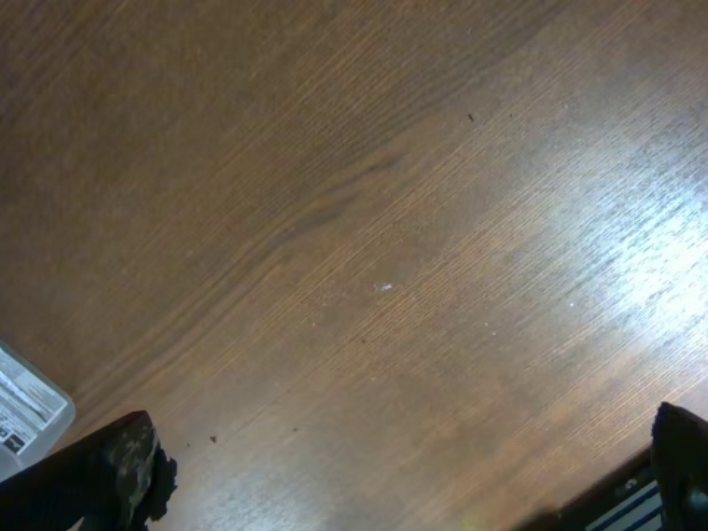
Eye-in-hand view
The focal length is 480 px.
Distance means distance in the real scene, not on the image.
The point at [192, 400] and the point at [182, 160] are 0.173 metres apart.
The depth of the point at [182, 160] is 0.304 metres.
The point at [192, 400] is farther from the camera than the point at [351, 171] by 0.052 metres.
In this image, the depth of the point at [608, 370] is roughly 0.349 metres.
The estimated depth of the point at [295, 152] from the camera is 0.302 metres.
A string stretched from the point at [345, 162] to the point at [351, 171] would measure 0.007 metres.
The depth offset of the point at [345, 162] relative to the point at [654, 494] is 0.221 metres.
